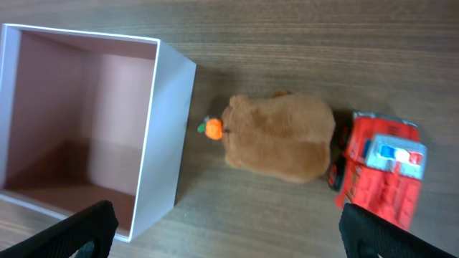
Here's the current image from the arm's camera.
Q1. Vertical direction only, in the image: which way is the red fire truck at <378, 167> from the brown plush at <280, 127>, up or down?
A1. Down.

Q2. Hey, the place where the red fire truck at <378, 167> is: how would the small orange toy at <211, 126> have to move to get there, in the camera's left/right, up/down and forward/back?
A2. Right: 140 mm, down: 34 mm, back: 53 mm.

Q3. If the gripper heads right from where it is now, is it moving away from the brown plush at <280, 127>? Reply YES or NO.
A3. NO.

